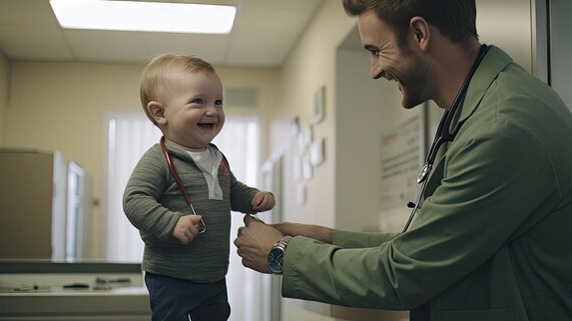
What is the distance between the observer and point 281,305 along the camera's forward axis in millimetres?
5857

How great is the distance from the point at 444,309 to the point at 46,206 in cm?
403

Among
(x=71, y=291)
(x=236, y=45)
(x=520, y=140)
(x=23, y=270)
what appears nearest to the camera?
(x=520, y=140)

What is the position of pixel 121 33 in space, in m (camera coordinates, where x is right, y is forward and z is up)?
(-1.20, 5.44, 0.93)

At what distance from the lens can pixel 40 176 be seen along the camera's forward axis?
15.9 feet

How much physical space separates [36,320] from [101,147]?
4422 mm

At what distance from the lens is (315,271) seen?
1255 millimetres

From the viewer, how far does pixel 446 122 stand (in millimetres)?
1344

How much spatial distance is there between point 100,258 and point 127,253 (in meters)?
0.24

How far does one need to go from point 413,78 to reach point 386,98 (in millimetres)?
2711

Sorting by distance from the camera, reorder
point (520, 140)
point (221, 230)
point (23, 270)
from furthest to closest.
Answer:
1. point (23, 270)
2. point (221, 230)
3. point (520, 140)

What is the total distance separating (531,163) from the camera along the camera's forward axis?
1.11 metres

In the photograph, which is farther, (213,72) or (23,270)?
(23,270)

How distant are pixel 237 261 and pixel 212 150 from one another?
4933 mm

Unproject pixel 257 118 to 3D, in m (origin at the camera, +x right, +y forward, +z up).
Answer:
(-0.25, 6.56, 0.37)

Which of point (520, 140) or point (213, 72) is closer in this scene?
point (520, 140)

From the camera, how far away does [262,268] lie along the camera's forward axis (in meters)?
1.34

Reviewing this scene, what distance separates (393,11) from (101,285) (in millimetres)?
1717

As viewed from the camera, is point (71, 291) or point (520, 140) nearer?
point (520, 140)

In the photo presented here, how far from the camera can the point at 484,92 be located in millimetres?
1220

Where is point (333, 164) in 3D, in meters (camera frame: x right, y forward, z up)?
(0.27, 4.21, -0.02)

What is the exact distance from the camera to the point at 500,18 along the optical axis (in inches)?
78.3

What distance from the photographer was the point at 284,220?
237 inches
